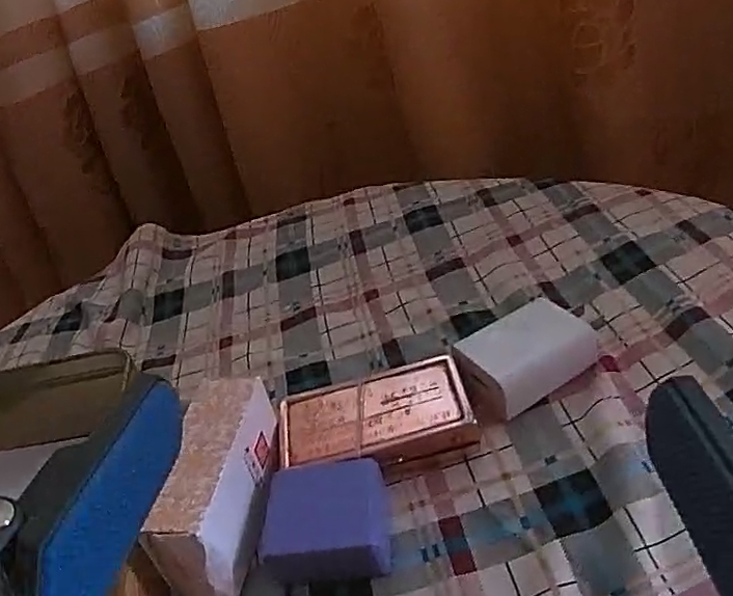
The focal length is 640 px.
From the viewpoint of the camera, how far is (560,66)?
43.7 cm

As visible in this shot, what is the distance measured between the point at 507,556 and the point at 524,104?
37.1cm

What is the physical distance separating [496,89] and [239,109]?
210 millimetres

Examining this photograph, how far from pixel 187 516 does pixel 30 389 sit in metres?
0.128

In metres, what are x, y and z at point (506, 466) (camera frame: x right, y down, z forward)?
(0.049, 0.061, 0.220)

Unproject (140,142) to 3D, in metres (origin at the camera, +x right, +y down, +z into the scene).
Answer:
(-0.222, -0.145, 0.583)

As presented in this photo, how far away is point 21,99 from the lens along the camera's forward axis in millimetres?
530

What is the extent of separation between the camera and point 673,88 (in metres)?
0.417

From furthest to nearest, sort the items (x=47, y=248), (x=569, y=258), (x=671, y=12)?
(x=47, y=248), (x=671, y=12), (x=569, y=258)

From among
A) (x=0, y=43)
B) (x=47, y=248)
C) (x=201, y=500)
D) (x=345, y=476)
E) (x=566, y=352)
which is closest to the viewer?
(x=201, y=500)

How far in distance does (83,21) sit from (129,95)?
0.086 metres

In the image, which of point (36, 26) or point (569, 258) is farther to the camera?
point (36, 26)

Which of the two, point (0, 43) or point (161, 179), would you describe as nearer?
point (0, 43)

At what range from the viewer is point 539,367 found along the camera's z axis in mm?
235

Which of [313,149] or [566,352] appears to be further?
[313,149]

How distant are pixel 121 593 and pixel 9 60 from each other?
527 mm

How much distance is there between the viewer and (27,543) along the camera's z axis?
7.1 centimetres

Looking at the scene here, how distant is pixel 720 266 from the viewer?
26.0 cm

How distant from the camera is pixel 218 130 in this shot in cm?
53.8

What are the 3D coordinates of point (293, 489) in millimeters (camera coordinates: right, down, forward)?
(-25, 66, 212)

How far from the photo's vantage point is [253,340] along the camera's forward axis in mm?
330

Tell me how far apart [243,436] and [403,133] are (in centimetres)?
35.6

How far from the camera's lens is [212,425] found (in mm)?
218
